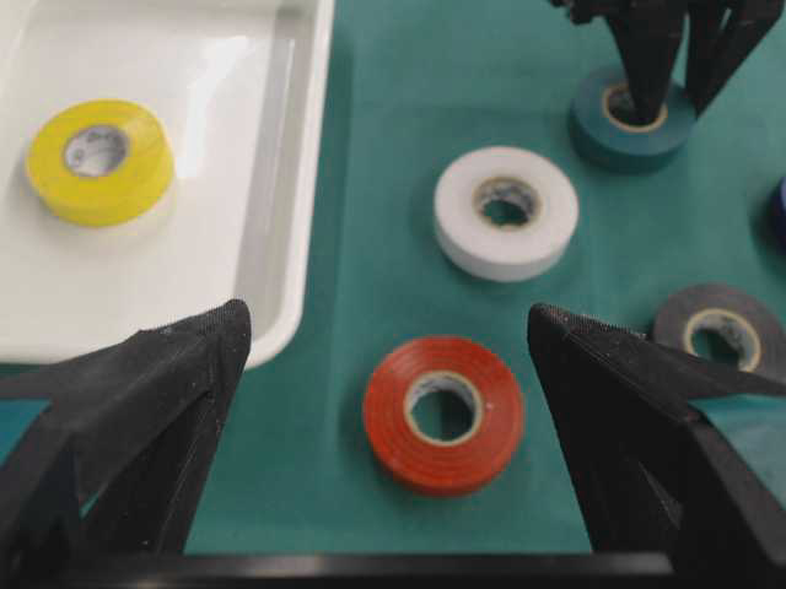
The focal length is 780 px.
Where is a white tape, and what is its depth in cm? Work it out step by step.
Location: (504, 248)
Edges: (435, 214), (577, 214)
Apparent size = 577 - 435 = 142 px
Actual size ≈ 7.5 cm
Depth = focal length * actual size / apparent size = 780 * 7.5 / 142 = 41.2 cm
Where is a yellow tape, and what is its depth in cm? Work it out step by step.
Location: (100, 160)
Edges: (35, 187), (165, 139)
Apparent size = sqrt((165 - 35)^2 + (187 - 139)^2) = 139 px
Actual size ≈ 7.2 cm
Depth = focal length * actual size / apparent size = 780 * 7.2 / 139 = 40.4 cm
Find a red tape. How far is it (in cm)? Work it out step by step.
Location: (440, 469)
Edges: (370, 379), (514, 451)
Apparent size = sqrt((514 - 370)^2 + (451 - 379)^2) = 161 px
Actual size ≈ 7.3 cm
Depth = focal length * actual size / apparent size = 780 * 7.3 / 161 = 35.4 cm
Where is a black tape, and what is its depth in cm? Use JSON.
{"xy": [721, 309], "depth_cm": 38.8}
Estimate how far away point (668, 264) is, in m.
0.422
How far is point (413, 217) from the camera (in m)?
0.434
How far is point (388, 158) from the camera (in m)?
0.453
